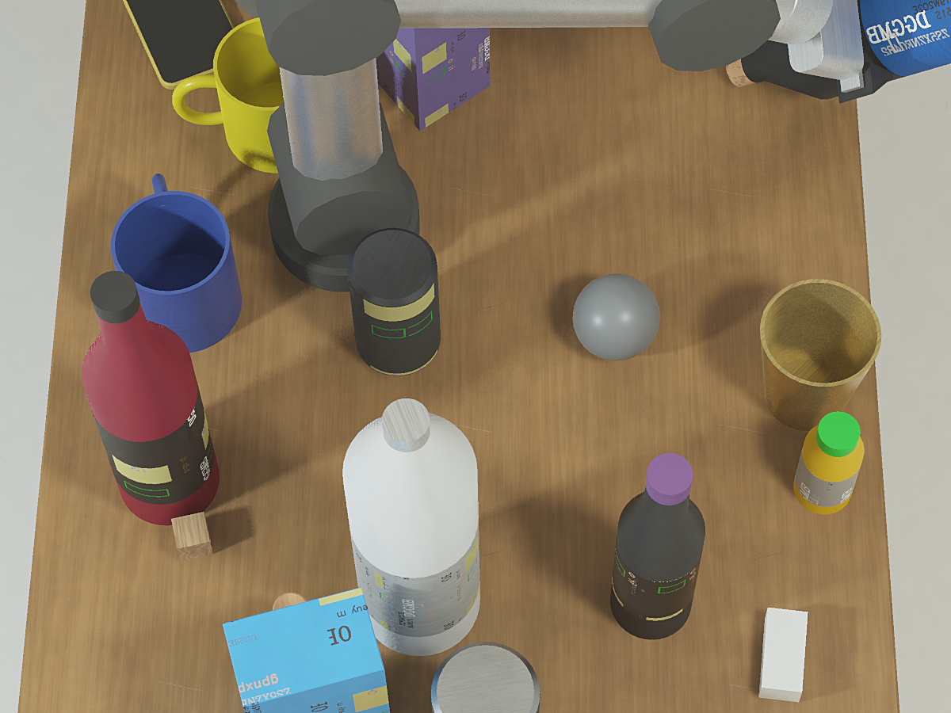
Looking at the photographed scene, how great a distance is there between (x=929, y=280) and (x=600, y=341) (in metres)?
0.905

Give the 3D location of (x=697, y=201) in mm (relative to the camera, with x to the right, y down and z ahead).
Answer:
(177, -123, 1973)

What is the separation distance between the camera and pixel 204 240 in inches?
75.77

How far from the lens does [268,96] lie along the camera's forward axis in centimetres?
201.7

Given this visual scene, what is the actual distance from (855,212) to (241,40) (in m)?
0.505

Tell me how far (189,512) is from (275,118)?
0.305 metres

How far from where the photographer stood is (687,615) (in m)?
1.802

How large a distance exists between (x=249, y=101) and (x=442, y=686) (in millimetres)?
571

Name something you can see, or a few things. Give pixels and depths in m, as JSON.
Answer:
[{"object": "mug", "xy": [178, 259], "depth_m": 1.949}, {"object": "ball", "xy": [616, 317], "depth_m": 1.856}]

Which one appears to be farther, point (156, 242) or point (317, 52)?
point (156, 242)

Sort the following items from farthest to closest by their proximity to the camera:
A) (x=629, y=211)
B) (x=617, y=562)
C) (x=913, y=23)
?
(x=629, y=211) → (x=913, y=23) → (x=617, y=562)

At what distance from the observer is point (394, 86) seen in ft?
6.542

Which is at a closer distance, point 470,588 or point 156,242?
point 470,588

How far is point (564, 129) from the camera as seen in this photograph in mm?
2004

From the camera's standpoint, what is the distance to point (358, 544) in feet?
5.460

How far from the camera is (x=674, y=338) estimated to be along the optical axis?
1.918 metres

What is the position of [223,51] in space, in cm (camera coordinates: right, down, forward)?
(-19.7, -23.9, 194.0)

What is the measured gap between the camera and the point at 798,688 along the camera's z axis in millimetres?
1767
